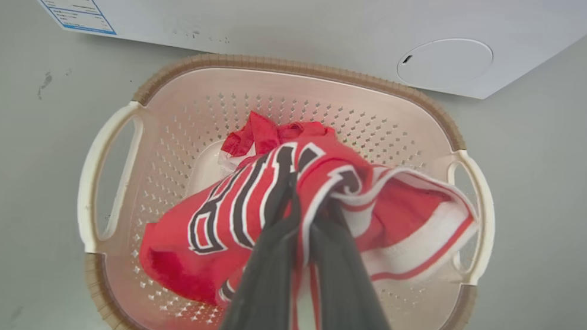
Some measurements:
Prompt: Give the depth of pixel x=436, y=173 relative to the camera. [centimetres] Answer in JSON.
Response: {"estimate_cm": 28}

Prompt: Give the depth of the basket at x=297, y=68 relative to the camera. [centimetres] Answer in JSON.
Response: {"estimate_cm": 27}

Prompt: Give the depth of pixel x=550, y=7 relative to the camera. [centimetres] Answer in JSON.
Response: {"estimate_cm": 25}

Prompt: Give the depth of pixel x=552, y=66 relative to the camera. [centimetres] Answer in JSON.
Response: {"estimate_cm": 50}

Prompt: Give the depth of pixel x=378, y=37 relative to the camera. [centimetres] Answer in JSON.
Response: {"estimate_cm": 33}

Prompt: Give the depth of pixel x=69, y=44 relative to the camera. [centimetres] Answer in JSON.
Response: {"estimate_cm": 41}

